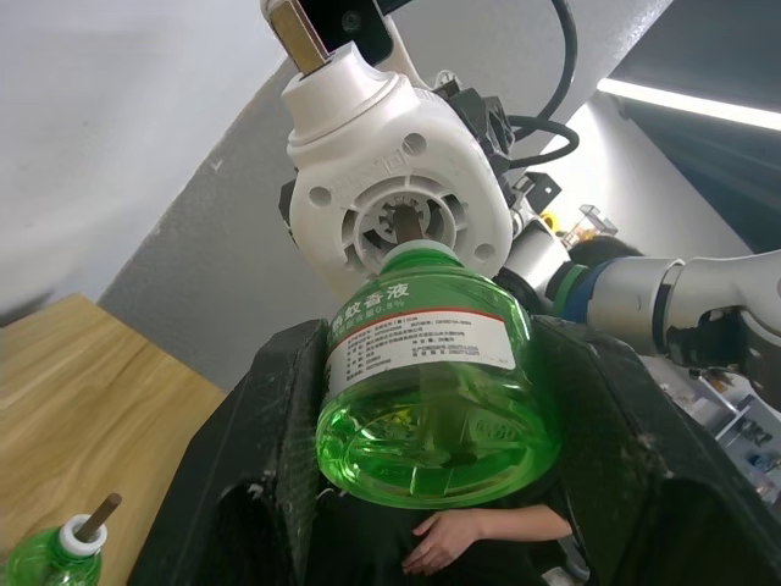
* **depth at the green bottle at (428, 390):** 74 millimeters.
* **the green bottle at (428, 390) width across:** 34 millimeters.
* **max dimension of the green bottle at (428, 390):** 53 millimeters.
